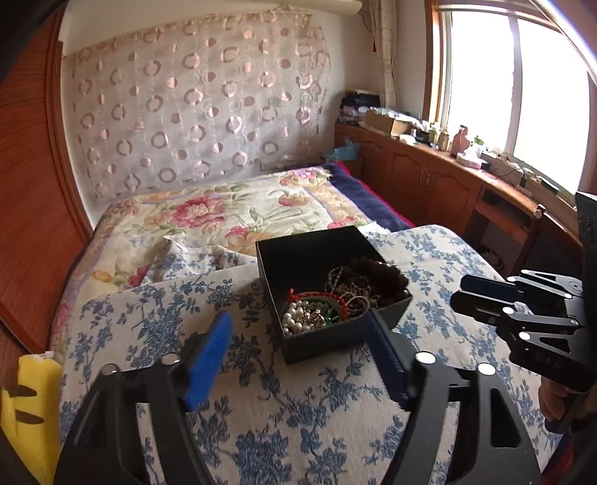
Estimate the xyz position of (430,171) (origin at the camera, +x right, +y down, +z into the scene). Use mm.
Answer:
(844, -526, 1225)

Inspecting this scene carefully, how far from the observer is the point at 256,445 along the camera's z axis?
14.0cm

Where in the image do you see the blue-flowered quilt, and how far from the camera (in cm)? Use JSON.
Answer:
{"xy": [299, 410], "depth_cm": 16.7}

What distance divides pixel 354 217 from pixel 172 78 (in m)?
1.725

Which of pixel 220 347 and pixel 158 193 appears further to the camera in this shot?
pixel 158 193

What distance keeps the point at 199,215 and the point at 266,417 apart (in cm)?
97.4

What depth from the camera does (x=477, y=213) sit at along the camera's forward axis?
1.052 meters

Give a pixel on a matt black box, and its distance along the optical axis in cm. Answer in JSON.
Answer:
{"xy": [338, 338], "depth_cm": 19.3}

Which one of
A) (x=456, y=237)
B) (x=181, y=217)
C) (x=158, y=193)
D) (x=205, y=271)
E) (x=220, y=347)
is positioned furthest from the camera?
(x=158, y=193)

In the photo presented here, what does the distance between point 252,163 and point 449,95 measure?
1849mm

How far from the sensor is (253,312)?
25.0 centimetres

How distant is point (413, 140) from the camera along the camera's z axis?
4.513 feet

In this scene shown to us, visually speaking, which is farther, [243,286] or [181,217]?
[181,217]

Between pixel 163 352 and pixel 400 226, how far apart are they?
946 mm

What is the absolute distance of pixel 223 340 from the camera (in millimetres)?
94

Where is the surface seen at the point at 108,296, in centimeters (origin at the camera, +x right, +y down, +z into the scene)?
(-27.9, 6.2, 24.9)

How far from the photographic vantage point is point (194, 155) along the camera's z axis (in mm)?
1662

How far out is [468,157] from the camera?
3.294 feet

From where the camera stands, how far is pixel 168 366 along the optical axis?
62 millimetres
